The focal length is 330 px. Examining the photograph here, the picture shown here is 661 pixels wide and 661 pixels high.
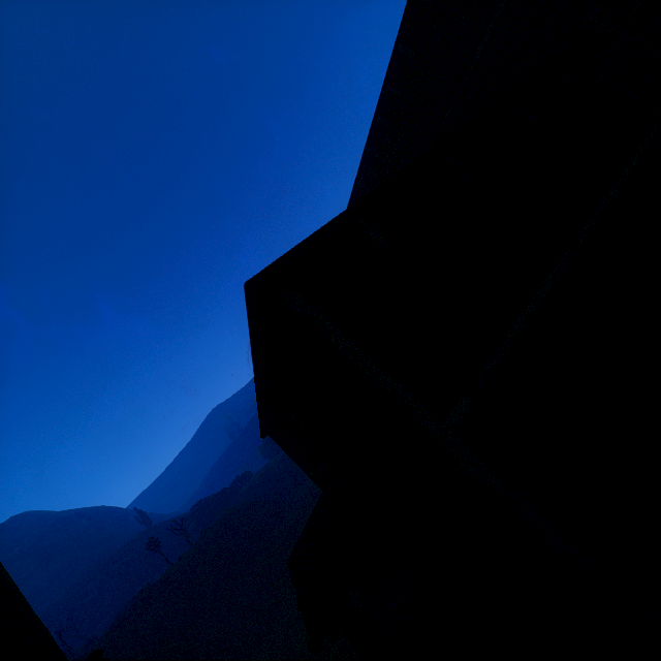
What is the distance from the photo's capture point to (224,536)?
29203 mm

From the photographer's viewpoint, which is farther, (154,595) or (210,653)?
(154,595)

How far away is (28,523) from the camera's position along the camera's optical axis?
6450 cm

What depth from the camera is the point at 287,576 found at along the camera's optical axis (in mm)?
22422

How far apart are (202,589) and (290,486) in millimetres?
18941

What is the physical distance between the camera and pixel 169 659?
18203 mm

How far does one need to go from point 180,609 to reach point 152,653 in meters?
2.80

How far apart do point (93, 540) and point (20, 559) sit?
9519 mm

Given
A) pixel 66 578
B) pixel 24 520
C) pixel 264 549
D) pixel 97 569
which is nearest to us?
pixel 264 549

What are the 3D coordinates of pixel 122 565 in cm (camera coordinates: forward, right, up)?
(4416, -2780, -3139)

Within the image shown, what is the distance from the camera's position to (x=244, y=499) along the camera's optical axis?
1613 inches

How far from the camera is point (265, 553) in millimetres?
25797

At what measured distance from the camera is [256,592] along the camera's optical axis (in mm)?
22328

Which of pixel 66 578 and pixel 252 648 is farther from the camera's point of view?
pixel 66 578

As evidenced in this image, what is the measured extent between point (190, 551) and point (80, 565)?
122 ft

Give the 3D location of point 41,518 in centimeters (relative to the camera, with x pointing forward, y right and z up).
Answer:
(6575, -5743, -3750)

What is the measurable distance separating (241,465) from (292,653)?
69.1m

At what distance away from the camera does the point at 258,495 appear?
41000 millimetres

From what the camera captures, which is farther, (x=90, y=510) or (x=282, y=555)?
(x=90, y=510)

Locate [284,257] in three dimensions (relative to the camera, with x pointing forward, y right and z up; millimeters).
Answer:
(3055, -425, 673)

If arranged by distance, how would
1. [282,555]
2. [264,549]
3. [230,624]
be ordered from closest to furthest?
[230,624] → [282,555] → [264,549]

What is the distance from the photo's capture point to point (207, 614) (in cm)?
2094

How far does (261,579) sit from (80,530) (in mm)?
58570
